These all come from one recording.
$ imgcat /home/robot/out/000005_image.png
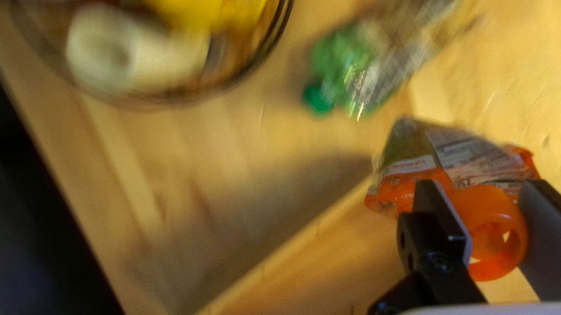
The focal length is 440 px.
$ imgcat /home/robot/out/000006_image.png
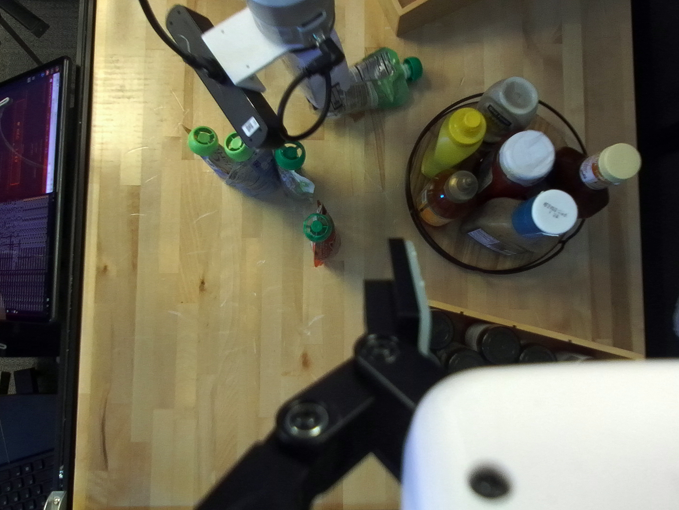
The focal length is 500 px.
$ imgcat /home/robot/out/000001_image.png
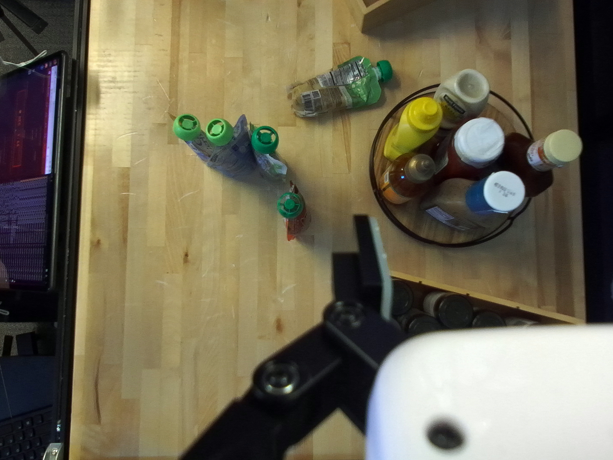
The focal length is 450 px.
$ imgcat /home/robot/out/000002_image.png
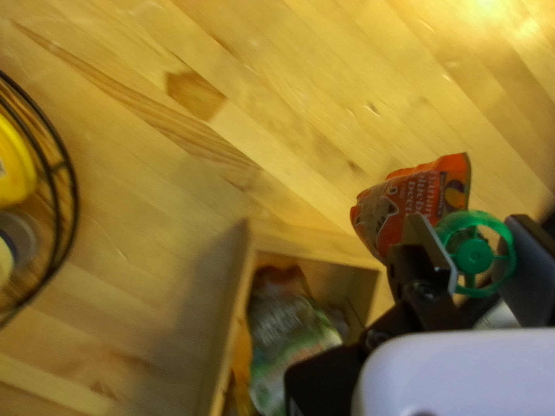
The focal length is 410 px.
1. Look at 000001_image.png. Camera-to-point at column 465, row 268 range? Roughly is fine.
The camera is 671 mm from the point at column 465, row 268.
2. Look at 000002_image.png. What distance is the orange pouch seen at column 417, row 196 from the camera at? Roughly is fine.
It's 202 mm away.
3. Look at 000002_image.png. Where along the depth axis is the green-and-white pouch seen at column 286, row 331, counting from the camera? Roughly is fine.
I'd say 307 mm.
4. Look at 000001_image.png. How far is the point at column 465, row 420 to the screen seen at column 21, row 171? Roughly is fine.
approx 818 mm
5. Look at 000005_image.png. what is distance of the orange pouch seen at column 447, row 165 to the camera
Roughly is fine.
About 204 mm.
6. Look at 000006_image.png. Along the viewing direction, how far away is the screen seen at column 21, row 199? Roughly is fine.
That's 714 mm.
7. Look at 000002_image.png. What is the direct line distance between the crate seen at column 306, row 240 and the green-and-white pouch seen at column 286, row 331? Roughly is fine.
Around 81 mm, point to point.
